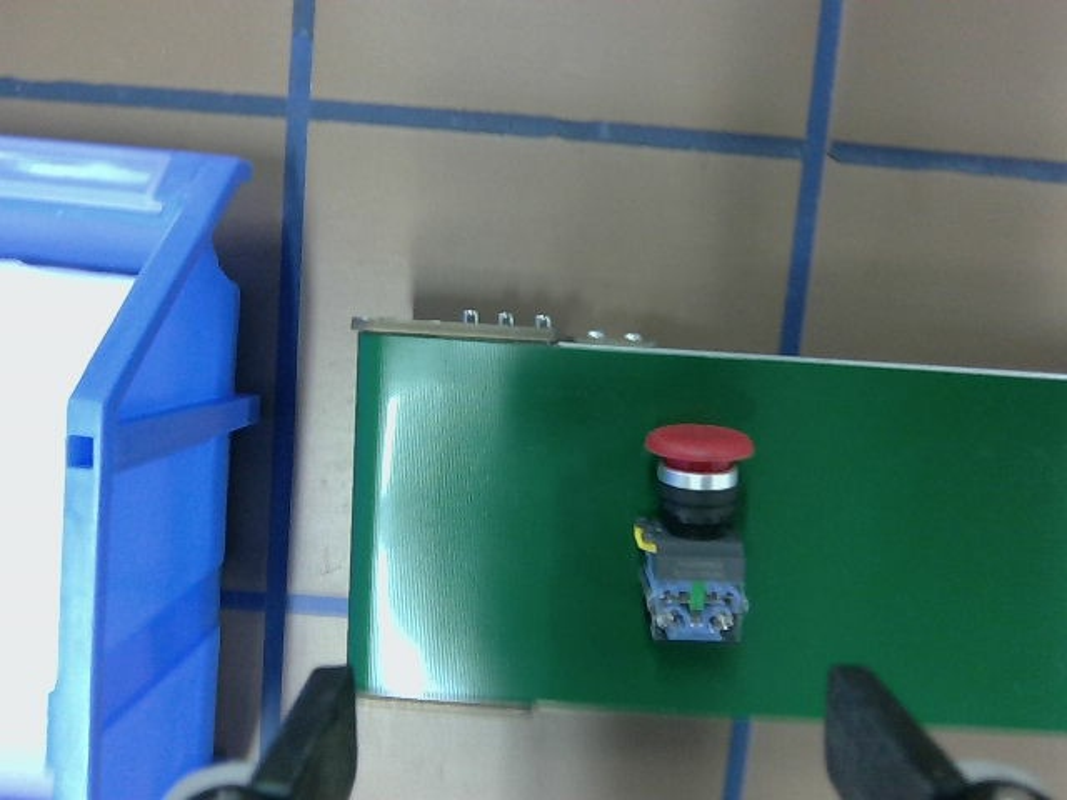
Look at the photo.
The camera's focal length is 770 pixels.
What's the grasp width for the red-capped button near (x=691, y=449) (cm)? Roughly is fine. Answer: About 2 cm.
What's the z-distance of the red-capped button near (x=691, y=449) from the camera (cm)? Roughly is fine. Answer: About 29 cm.
